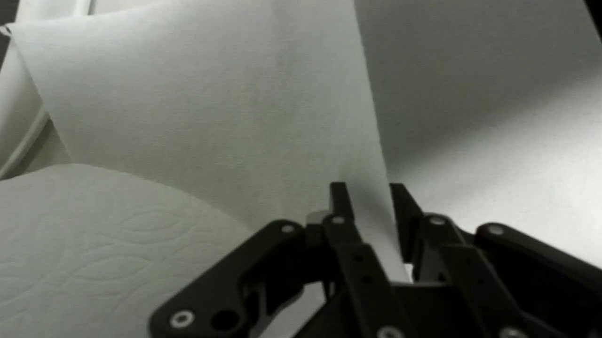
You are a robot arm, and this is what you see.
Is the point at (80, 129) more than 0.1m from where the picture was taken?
yes

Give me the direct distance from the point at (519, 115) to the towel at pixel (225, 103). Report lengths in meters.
They're about 0.141m apart.

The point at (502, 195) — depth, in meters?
Depth: 0.164m.

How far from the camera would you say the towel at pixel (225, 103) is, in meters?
Close to 0.182m.

